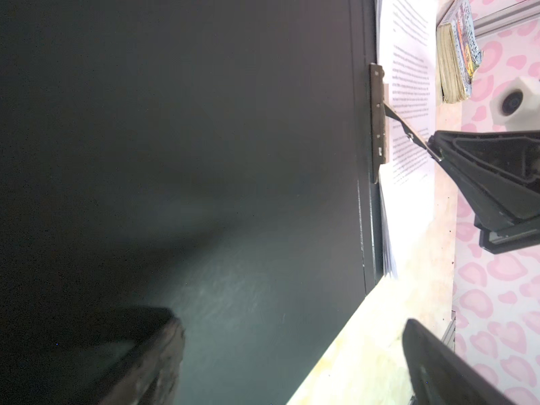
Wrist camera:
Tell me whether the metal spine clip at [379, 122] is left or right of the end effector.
right
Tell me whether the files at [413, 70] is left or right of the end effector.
right
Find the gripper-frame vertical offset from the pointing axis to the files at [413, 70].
up: 10.0 cm
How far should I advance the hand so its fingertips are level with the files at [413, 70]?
27.8 cm
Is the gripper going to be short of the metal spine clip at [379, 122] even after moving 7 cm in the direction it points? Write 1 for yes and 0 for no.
1
